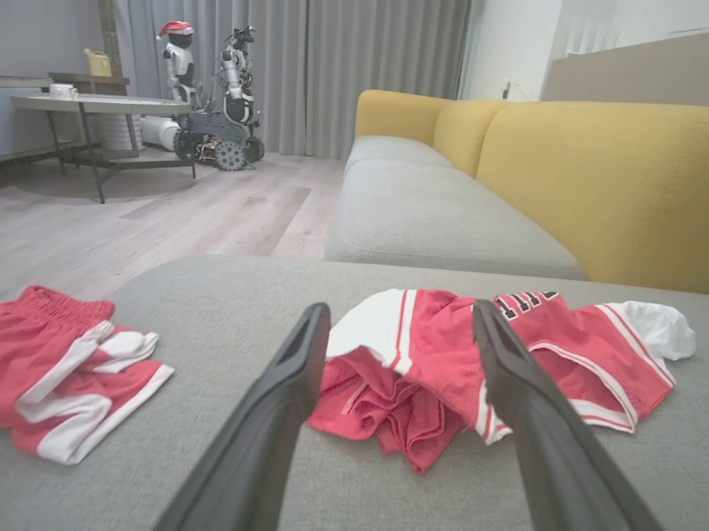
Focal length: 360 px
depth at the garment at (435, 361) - 0.28 metres
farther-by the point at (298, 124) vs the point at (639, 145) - 2.95 metres
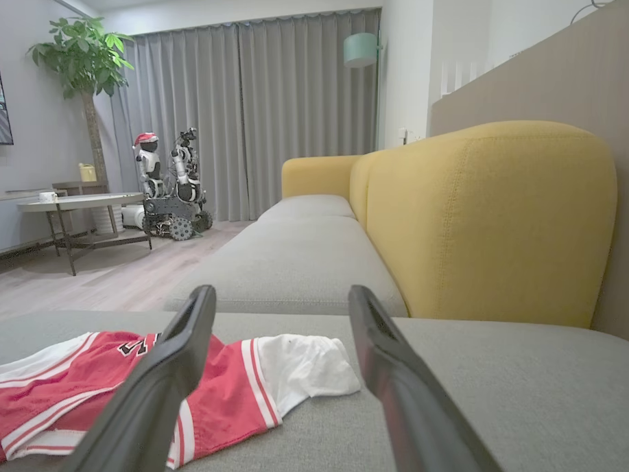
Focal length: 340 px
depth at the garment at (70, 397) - 0.28 metres
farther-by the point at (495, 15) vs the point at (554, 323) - 1.10 metres
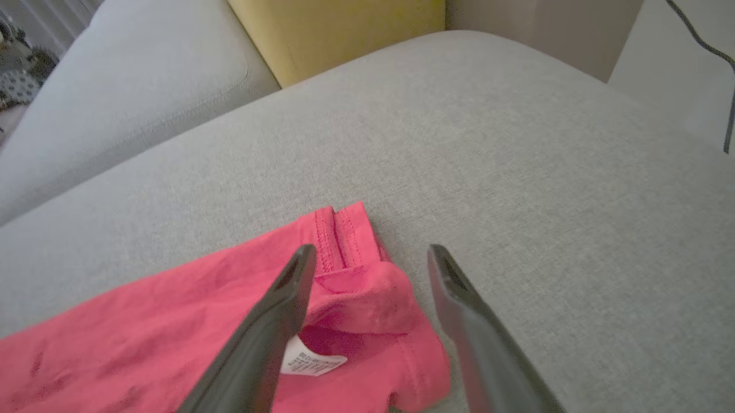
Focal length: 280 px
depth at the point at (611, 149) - 0.20 metres
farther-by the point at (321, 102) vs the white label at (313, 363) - 0.17 metres
